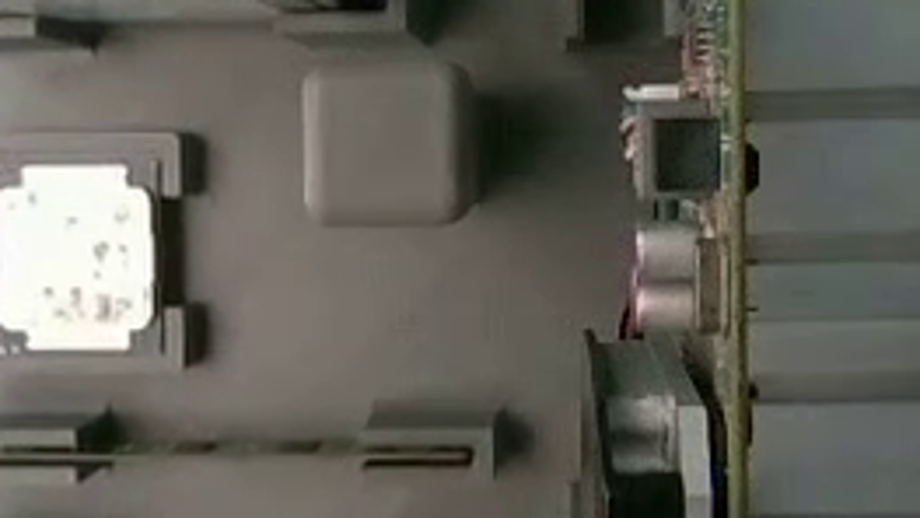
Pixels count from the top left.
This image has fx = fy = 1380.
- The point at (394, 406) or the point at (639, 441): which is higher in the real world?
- It's the point at (639, 441).
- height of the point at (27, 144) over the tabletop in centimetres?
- Its height is 1.9 centimeters.
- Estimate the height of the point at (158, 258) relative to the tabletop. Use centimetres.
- It's 2.0 centimeters up.
